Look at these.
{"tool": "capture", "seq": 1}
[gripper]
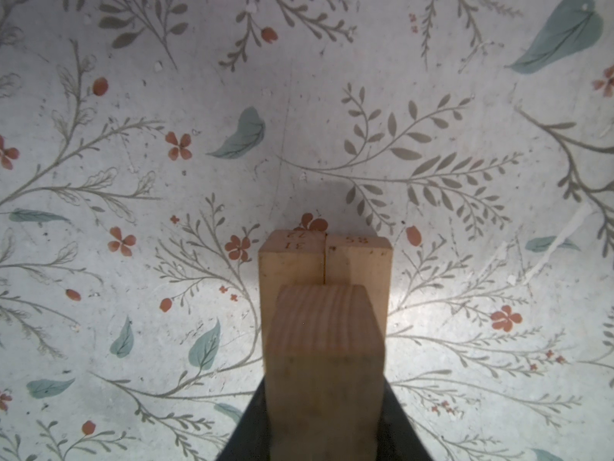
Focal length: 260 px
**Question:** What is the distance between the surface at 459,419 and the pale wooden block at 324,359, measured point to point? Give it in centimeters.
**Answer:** 13.4 cm

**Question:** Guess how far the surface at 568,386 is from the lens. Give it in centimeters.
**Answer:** 12.8 cm

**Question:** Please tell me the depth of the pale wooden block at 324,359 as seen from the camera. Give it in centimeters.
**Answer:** 6.1 cm

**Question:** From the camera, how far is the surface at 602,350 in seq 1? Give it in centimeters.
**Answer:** 12.2 cm

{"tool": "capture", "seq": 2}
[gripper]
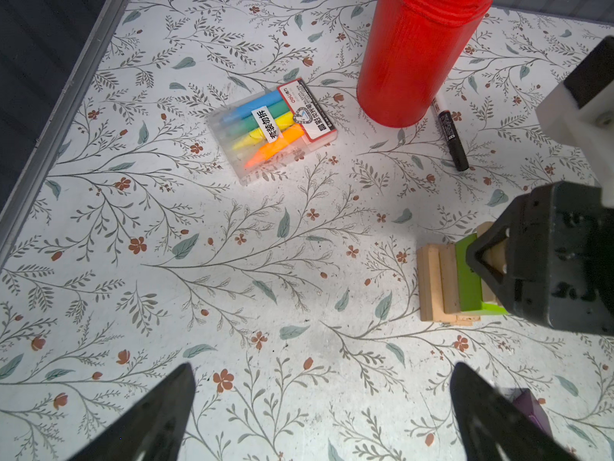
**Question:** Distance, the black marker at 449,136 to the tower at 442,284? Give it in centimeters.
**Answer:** 19.5 cm

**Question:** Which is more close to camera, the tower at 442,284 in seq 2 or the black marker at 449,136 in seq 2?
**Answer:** The tower

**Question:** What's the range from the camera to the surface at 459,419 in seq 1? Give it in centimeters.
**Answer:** 14.0 cm

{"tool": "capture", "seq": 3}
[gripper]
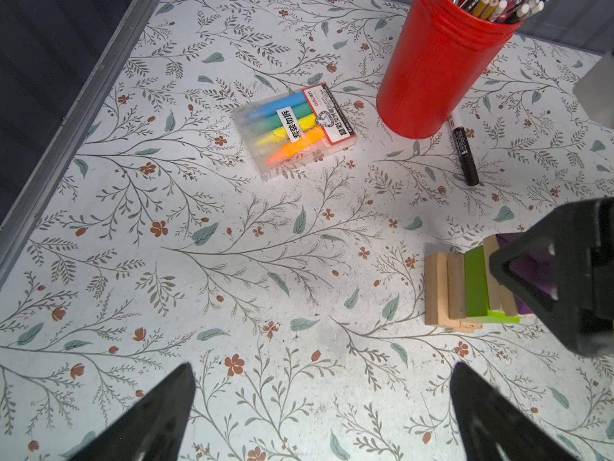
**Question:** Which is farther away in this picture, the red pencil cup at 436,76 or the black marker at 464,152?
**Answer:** The black marker

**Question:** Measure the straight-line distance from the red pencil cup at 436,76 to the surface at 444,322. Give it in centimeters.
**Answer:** 25.2 cm

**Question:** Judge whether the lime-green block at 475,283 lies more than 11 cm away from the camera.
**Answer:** Yes

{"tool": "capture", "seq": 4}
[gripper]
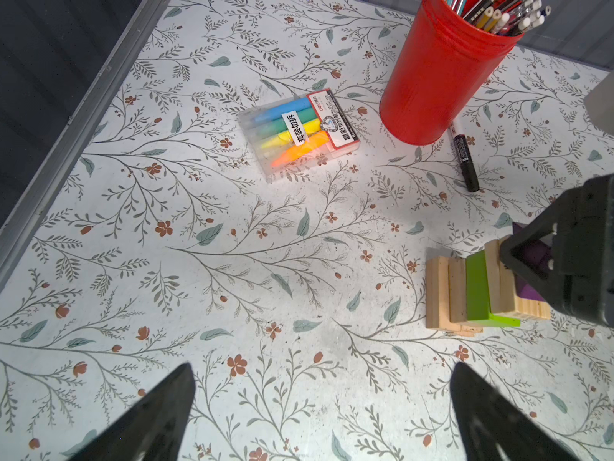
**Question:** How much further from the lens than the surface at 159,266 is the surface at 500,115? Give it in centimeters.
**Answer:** 11.2 cm

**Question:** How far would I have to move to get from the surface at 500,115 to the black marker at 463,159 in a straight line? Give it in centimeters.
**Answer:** 13.2 cm

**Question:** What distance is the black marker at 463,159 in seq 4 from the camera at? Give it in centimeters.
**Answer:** 35.9 cm

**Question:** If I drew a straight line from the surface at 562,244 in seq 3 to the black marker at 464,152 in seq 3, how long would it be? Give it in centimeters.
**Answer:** 26.3 cm

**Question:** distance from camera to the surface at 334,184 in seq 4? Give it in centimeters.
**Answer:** 34.3 cm

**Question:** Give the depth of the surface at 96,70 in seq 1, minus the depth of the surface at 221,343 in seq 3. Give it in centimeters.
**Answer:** -15.7 cm

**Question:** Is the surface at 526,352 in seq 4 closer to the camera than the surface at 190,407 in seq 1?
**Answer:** No

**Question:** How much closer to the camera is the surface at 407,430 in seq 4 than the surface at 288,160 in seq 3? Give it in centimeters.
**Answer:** 7.8 cm

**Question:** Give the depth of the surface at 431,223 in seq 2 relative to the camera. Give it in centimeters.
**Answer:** 31.1 cm

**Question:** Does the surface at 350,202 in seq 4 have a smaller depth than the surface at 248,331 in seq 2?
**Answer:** No

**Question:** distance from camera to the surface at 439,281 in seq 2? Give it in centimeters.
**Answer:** 25.8 cm

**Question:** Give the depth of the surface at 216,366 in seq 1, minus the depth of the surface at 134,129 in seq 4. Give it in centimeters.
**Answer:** -20.1 cm

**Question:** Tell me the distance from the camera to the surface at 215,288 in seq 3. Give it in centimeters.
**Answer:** 28.9 cm

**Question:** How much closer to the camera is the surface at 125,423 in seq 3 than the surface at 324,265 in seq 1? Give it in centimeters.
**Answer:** 2.6 cm

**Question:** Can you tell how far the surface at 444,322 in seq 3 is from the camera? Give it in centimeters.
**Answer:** 26.2 cm

